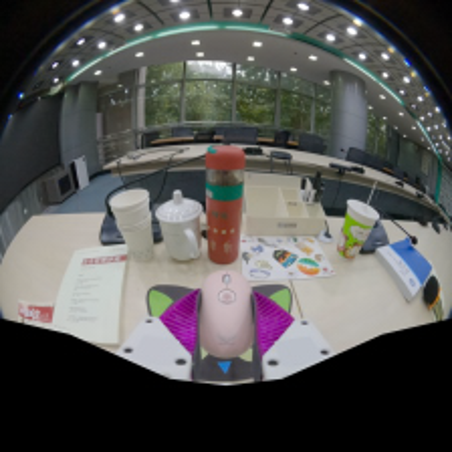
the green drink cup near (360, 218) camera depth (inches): 11.5
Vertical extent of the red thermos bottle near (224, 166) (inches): 8.6
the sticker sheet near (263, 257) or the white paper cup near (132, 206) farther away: sticker sheet
